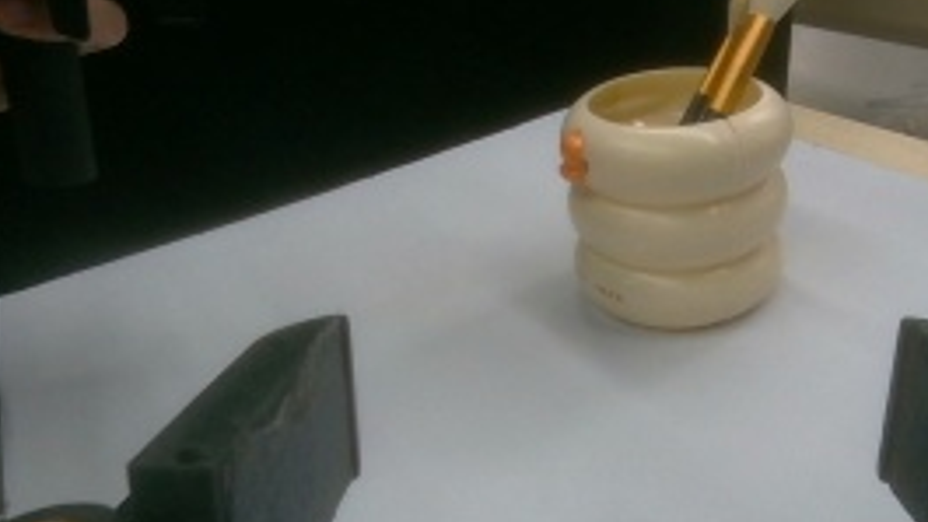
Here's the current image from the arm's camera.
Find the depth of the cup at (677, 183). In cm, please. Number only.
31.4

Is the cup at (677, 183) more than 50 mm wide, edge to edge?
Yes

